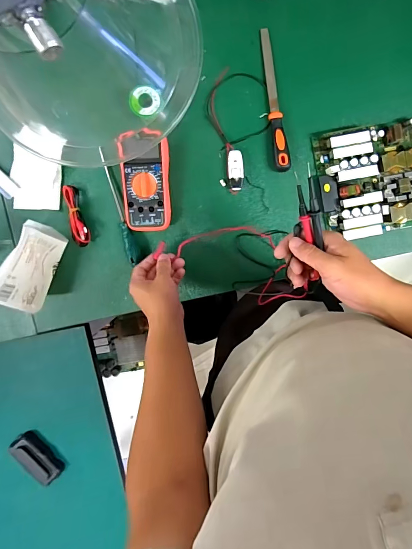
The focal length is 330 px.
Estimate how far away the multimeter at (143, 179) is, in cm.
59.9
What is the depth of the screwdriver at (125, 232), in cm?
61.1
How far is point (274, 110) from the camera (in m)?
0.588
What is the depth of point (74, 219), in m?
0.597
